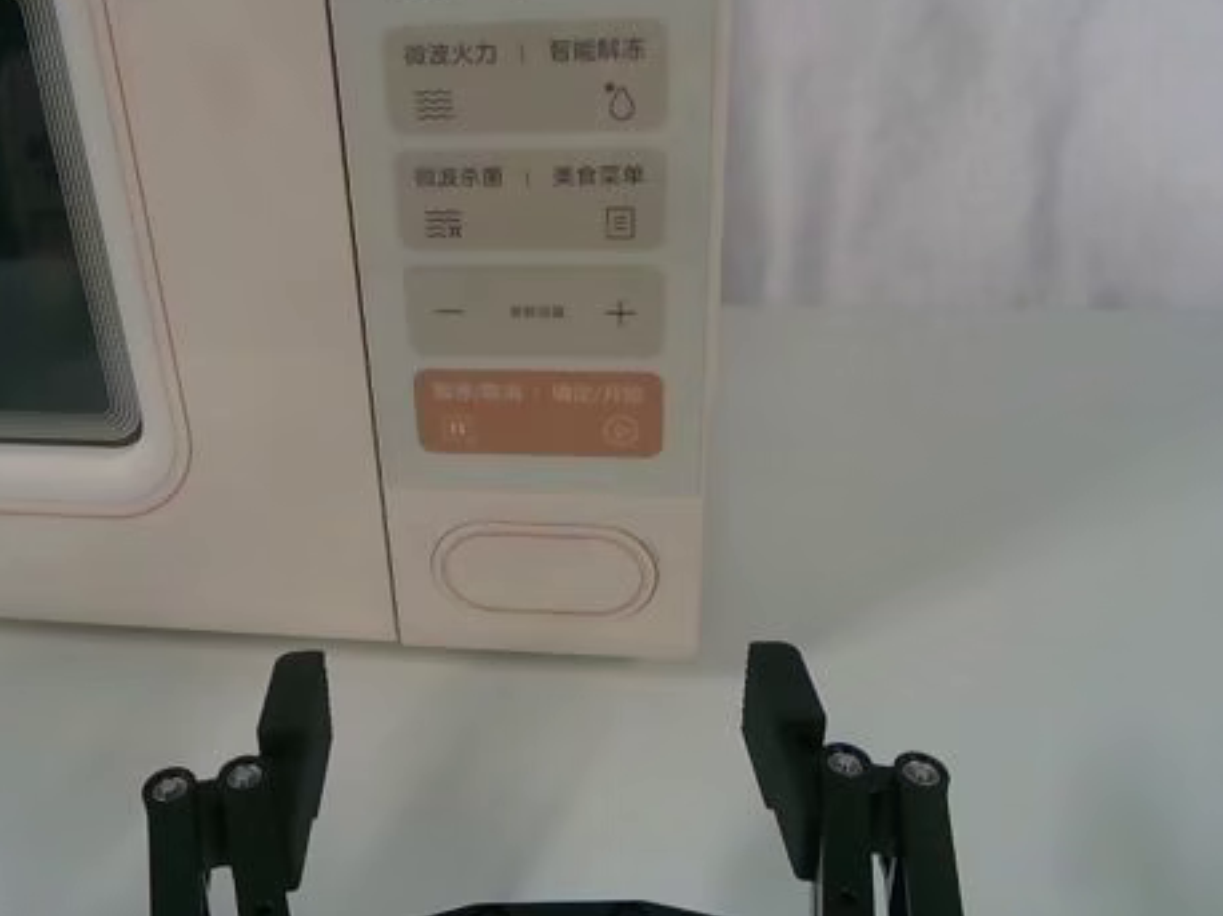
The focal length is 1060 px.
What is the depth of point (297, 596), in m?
0.285
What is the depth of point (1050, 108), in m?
0.514
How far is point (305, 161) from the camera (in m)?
0.231
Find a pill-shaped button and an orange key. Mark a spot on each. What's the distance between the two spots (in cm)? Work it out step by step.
Pill-shaped button: pixel (548, 572), depth: about 26.7 cm
Orange key: pixel (540, 412), depth: about 24.7 cm
Difference in the image plane: about 4.2 cm
Depth difference = 26.7 - 24.7 = 2.0 cm
Straight-line distance = sqrt(difference in the image plane^2 + depth difference^2) = sqrt(4.2^2 + 2.0^2) = 4.7 cm
